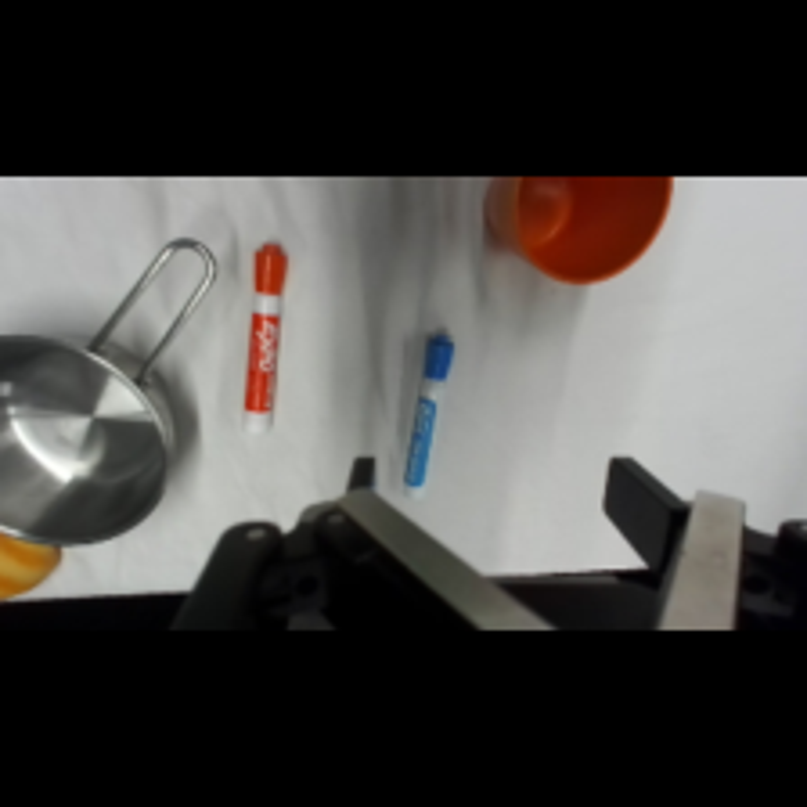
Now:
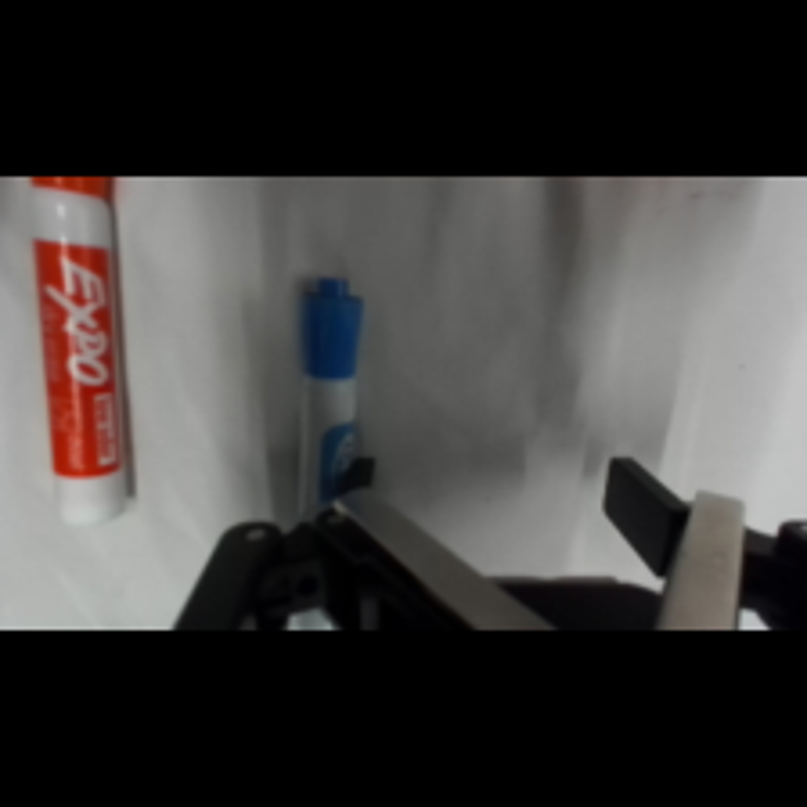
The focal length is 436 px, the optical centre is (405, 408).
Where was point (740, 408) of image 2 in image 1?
[578, 399]
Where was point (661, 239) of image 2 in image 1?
[529, 315]
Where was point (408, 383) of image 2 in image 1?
[406, 378]
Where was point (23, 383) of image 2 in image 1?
[240, 371]
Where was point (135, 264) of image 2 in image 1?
[292, 324]
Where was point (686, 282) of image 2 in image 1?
[544, 335]
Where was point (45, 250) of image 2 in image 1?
[259, 319]
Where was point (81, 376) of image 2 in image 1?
[266, 369]
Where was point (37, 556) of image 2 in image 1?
[235, 448]
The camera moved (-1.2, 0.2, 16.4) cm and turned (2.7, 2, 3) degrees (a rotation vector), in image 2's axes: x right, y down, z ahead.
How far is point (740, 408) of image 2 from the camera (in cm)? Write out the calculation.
Match in image 1: (578, 399)
Lens distortion: small
With the camera's turn undone = (578, 399) rotated by (-2.7, -2, -3) degrees = (560, 411)
Disparity in x = 560 - 740 = -180 px
Pixels from centre = 560 - 405 = 155 px
Depth = (focal length * move right - pixels from centre * move ahead) / disparity = (436 * (-1.2) - 155 * 16.4) / (-180) = (-523.2 - 2542) / (-180) = -3065.2 / (-180) = 17.0 cm
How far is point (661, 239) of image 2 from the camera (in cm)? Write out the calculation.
Match in image 1: (529, 315)
Lens distortion: small
With the camera's turn undone = (529, 315) rotated by (-2.7, -2, -3) degrees = (507, 331)
Disparity in x = 507 - 661 = -154 px
Pixels from centre = 507 - 405 = 102 px
Depth = (focal length * move right - pixels from centre * move ahead) / disparity = (436 * (-1.2) - 102 * 16.4) / (-154) = (-523.2 - 1672.8) / (-154) = -2196 / (-154) = 14.3 cm
